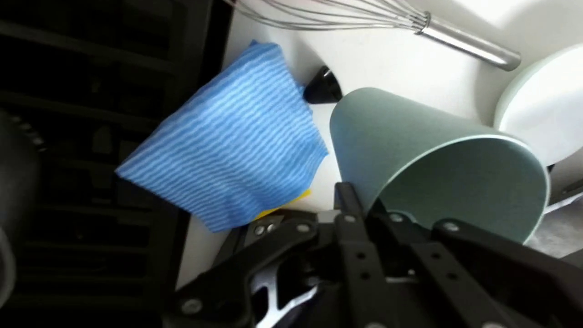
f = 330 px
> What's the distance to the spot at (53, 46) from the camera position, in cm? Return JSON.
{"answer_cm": 22.6}
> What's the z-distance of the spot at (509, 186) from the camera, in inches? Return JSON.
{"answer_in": 6.7}
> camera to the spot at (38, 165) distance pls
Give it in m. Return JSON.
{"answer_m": 0.256}
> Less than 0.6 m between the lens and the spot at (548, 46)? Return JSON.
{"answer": true}
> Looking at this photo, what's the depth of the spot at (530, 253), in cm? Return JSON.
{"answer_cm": 10.5}
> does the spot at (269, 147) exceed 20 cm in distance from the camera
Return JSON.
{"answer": true}
